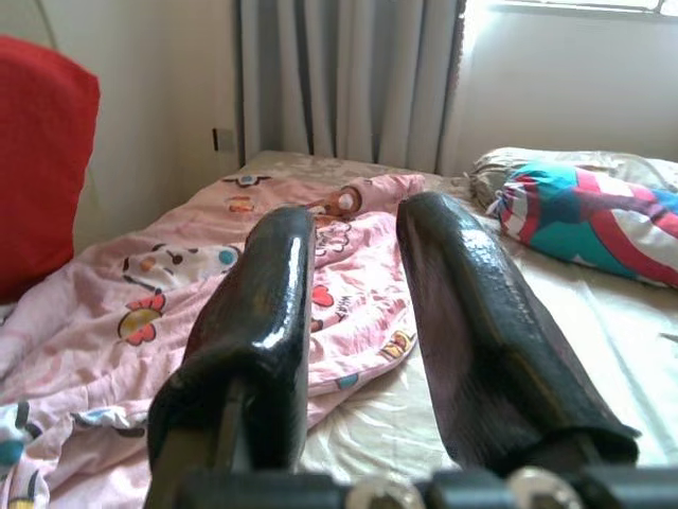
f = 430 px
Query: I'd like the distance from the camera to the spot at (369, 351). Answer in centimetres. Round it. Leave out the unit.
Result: 64
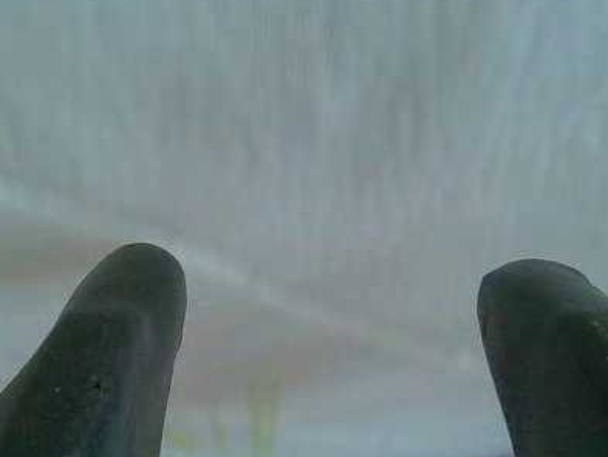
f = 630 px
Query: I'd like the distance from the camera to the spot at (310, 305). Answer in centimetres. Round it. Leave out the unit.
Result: 19
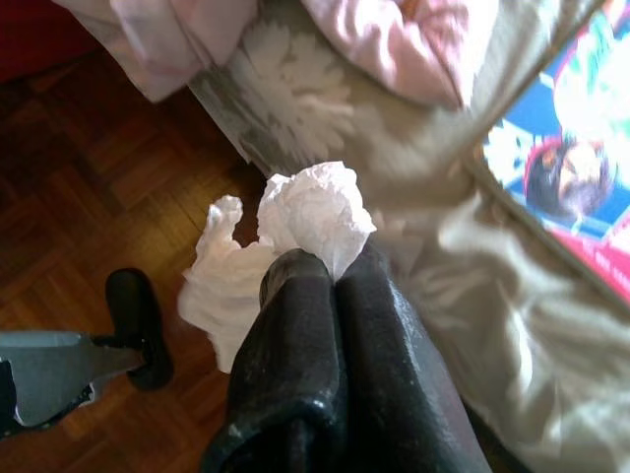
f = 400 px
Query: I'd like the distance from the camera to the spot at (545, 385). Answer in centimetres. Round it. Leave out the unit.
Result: 29
